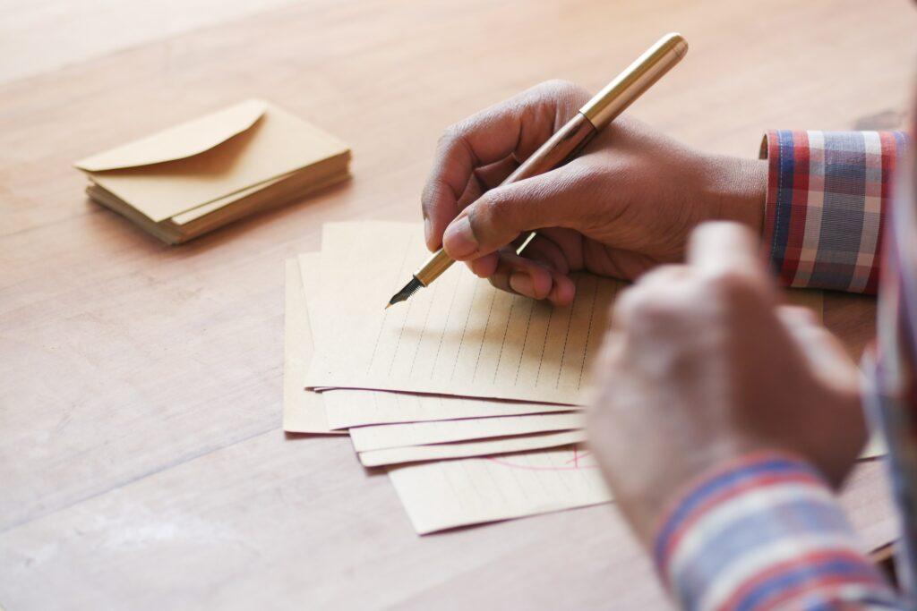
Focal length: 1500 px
The cream envelope at 215,160 has a depth from the camera of 642 mm.
A straight line from the cream envelope at 215,160 to the point at 225,483 would be 192 mm long.
Measured from the camera, the closer of the gold pen cap and the point at 226,471 is the point at 226,471.
The fountain pen at 572,138 has a depth from the camera of 571 mm.
The vector from the gold pen cap at 635,80 to the fountain pen at 572,138 has a length of 33 mm.
In this image, the depth of the point at 225,483 is roughly 495 mm.
